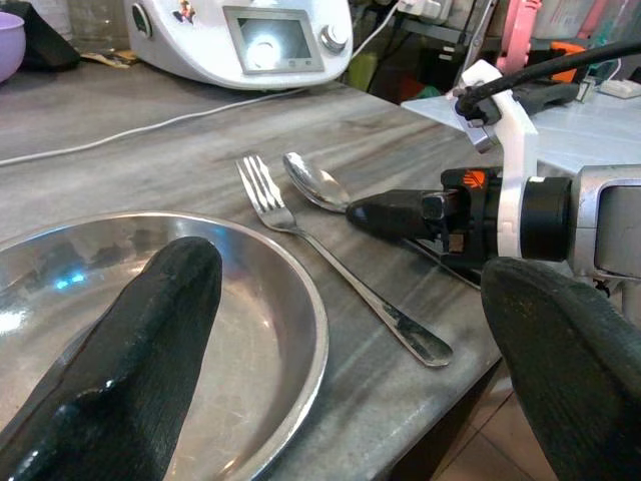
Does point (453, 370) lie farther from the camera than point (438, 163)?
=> Nope
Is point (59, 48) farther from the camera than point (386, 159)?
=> Yep
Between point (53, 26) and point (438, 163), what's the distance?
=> Approx. 20.8 inches
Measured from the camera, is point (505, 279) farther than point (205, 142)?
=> Nope
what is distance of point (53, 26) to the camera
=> Approx. 20.7 inches
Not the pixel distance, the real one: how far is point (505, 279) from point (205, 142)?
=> Approx. 13.9 inches
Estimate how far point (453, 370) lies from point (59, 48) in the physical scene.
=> Approx. 23.1 inches
